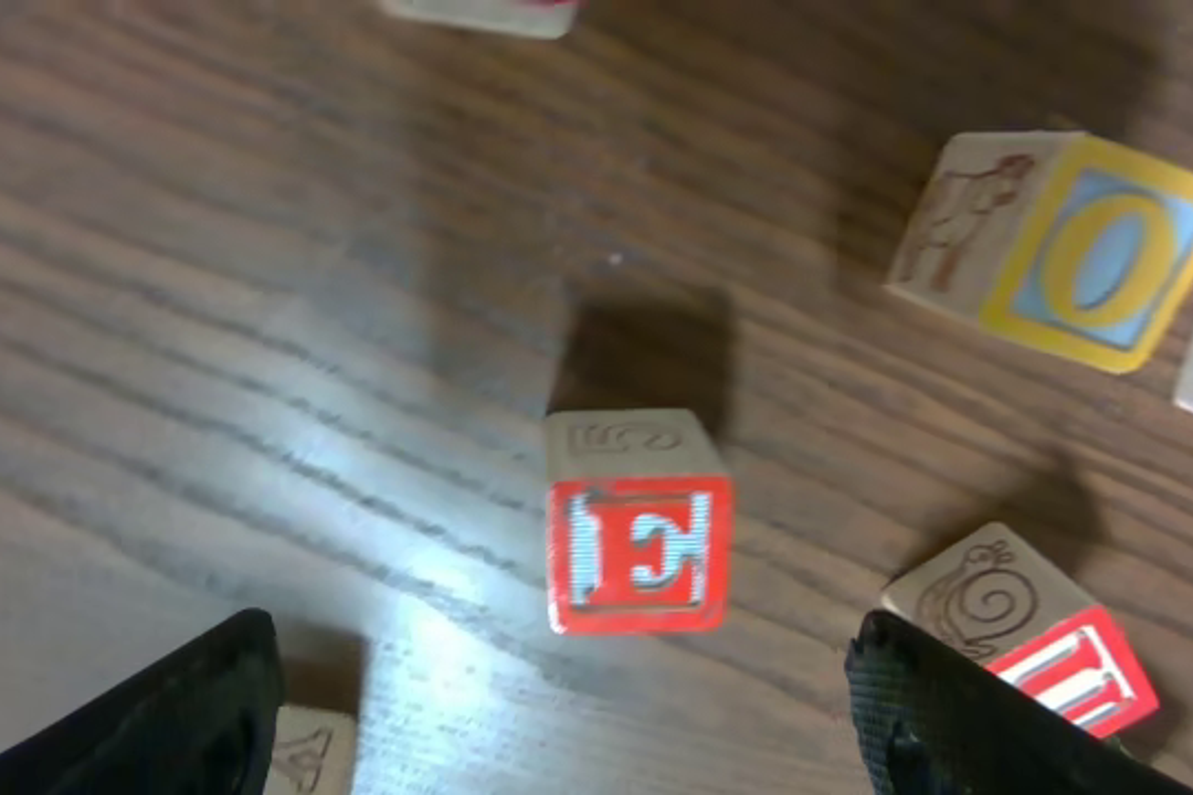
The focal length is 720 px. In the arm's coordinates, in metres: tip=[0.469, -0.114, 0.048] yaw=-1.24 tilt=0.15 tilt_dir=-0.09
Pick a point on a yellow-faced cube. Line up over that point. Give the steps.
Yellow-faced cube: pixel (1068, 230)
Where the gripper would land: (546, 554)
Error right in the image ≈ 0.076 m
Error up in the image ≈ 0.053 m
Image right, in the arm's axes = (cos(yaw), sin(yaw)) = (cos(-1.24), sin(-1.24)) = (0.325, -0.946)
Image up, in the arm's axes = (-sin(yaw), cos(yaw)) = (0.946, 0.325)
Move = error right × image right + error up × image up = 0.076 × (0.325, -0.946) + 0.053 × (0.946, 0.325) = (0.075, -0.055) m
Target = tip + move = (0.469, -0.114) + (0.075, -0.055) = (0.544, -0.169) m
Distance to move = √(0.075² + (-0.055)²) = 0.093 m
Lined up already (within 0.02 m)? 0.093 ≥ 0.02, so no
